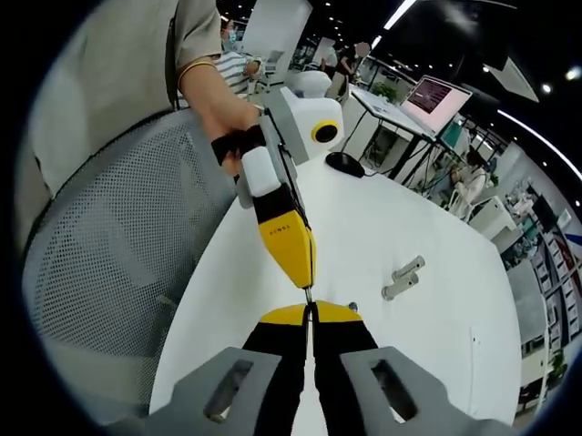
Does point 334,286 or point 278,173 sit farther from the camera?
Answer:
Point 334,286
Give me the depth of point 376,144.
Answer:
~232.1 centimeters
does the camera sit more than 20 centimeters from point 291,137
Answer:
No
